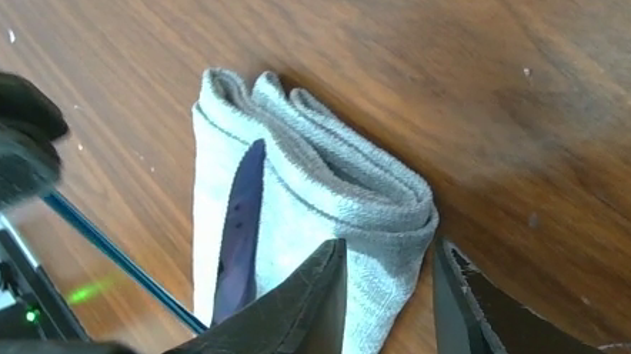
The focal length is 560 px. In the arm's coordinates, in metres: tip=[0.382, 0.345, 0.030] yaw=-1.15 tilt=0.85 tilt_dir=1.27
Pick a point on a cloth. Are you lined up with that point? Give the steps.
Cloth: pixel (331, 184)
Going straight down, the gripper lands at: (387, 250)
Error right in the image ≈ -0.013 m
Error up in the image ≈ 0.017 m
Image right, in the arm's axes = (cos(yaw), sin(yaw)) = (cos(-1.15), sin(-1.15)) = (0.408, -0.913)
Image up, in the arm's axes = (-sin(yaw), cos(yaw)) = (0.913, 0.408)
Move = error right * image right + error up * image up = -0.013 * (0.408, -0.913) + 0.017 * (0.913, 0.408) = (0.010, 0.019) m
Goal = tip + move = (0.382, 0.345) + (0.010, 0.019) = (0.392, 0.364) m
Length of the move = sqrt(0.010^2 + 0.019^2) = 0.021 m
Lined up (within 0.02 m)? 0.021 >= 0.02, so no
